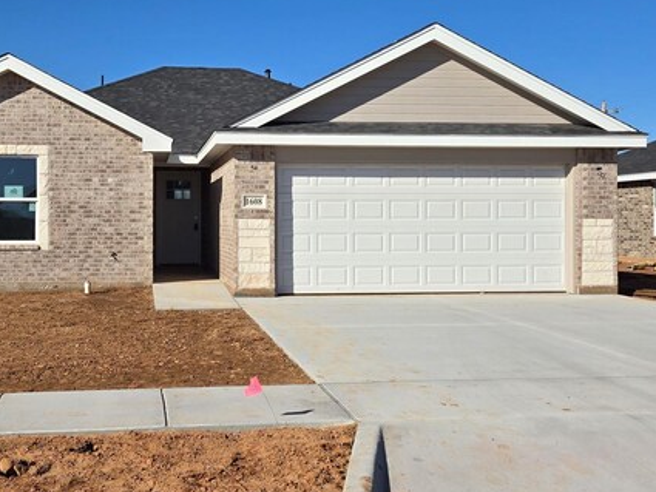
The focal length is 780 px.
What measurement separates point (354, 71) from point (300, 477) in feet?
34.8

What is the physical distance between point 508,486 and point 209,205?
15.8 metres

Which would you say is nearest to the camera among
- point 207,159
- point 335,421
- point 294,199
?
point 335,421

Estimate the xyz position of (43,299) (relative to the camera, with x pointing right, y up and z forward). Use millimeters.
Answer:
(-5174, -987, 13866)

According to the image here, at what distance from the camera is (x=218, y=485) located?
4877 mm

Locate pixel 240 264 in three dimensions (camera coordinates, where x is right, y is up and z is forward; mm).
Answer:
(-1608, -336, 14135)

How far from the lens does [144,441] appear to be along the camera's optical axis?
18.6 ft

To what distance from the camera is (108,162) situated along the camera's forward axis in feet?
50.0

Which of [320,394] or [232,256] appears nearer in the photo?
[320,394]

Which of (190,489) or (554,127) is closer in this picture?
(190,489)

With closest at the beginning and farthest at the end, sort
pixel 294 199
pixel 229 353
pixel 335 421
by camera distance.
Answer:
1. pixel 335 421
2. pixel 229 353
3. pixel 294 199

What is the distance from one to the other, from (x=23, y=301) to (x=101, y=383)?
6.97 meters

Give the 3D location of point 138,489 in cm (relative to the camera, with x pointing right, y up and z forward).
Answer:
(-117, -150, 476)

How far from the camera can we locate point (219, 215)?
17193 mm

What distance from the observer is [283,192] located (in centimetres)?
1450

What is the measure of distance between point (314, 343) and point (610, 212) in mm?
8051

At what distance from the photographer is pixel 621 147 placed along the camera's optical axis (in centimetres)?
1529

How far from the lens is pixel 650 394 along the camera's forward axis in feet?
24.8

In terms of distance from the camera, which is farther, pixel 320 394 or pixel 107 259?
pixel 107 259

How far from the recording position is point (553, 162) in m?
15.4

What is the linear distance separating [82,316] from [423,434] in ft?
23.9

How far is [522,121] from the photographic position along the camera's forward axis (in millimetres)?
15565

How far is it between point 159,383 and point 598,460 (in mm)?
3969
